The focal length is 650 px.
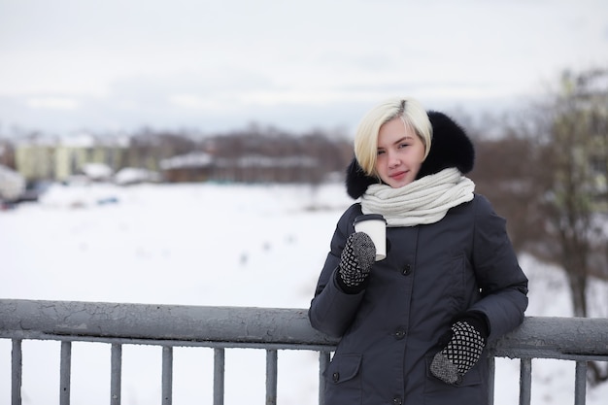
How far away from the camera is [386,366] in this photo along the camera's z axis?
219 cm

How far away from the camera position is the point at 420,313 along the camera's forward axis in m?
2.20

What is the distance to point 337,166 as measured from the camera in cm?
7944

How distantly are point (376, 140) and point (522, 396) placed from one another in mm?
1101

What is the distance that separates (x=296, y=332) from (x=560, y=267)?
21775 millimetres

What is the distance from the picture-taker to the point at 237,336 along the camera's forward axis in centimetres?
252

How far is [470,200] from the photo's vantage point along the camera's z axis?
2275 millimetres

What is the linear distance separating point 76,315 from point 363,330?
118 centimetres

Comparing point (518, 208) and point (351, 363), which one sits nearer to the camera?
point (351, 363)

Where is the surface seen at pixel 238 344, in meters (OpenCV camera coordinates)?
(-0.26, 0.56, 2.54)

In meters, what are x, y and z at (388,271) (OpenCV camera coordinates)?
(0.30, 0.24, 2.28)

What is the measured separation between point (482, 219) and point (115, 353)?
5.00 feet

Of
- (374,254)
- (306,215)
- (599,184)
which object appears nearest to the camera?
(374,254)

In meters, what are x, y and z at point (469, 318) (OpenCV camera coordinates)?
(0.54, 0.38, 2.12)

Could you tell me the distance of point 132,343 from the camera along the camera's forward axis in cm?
256

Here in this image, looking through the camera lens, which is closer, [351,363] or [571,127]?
[351,363]

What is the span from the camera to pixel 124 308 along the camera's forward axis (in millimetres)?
2594

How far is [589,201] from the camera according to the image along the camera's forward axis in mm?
21578

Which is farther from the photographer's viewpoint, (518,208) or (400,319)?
(518,208)

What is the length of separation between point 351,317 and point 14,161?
84675 mm

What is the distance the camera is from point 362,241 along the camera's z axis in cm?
210

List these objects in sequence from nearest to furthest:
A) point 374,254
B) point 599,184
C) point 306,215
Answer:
point 374,254, point 599,184, point 306,215

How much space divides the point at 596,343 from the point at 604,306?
66.3ft
